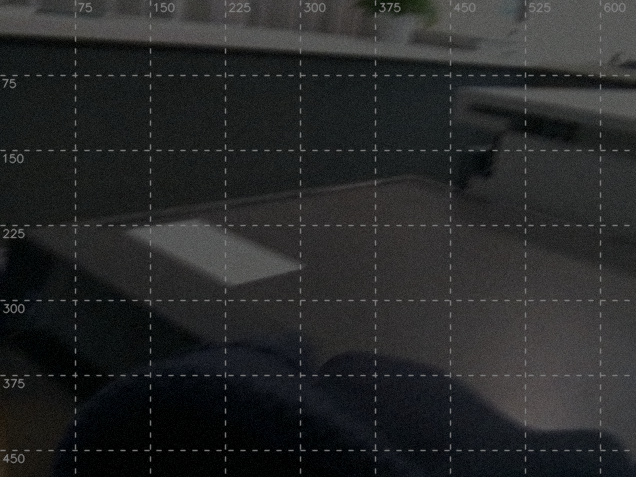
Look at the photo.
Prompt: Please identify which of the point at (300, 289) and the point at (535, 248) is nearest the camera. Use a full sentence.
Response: Depth-wise, of the point at (300, 289) and the point at (535, 248), the nearer is the point at (300, 289).

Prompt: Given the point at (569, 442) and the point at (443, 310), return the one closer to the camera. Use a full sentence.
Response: Measured from the camera, the closer of the point at (569, 442) and the point at (443, 310) is the point at (569, 442).

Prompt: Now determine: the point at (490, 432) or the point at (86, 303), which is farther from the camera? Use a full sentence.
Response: Given the point at (490, 432) and the point at (86, 303), the farther one from the lens is the point at (86, 303).

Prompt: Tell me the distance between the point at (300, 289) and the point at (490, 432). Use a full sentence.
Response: The vector from the point at (300, 289) to the point at (490, 432) has a length of 0.403 m.

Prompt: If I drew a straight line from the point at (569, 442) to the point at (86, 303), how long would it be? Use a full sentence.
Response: Going straight from the point at (569, 442) to the point at (86, 303) covers 0.405 m.

